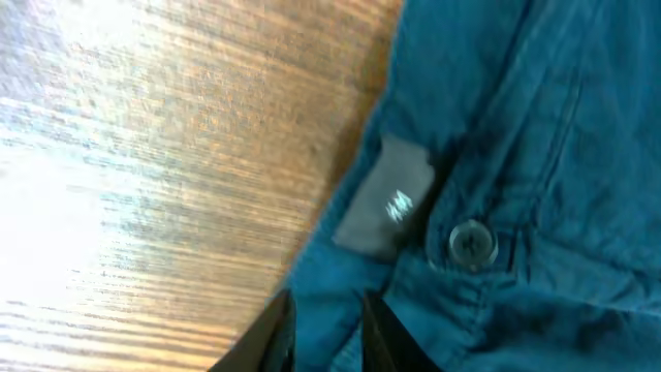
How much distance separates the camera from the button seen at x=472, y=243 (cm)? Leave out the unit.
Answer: 12.9
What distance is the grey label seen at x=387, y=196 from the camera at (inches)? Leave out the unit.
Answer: 4.6
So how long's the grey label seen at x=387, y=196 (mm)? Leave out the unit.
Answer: 44
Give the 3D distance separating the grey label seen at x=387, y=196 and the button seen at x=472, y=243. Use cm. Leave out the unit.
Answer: 4.1
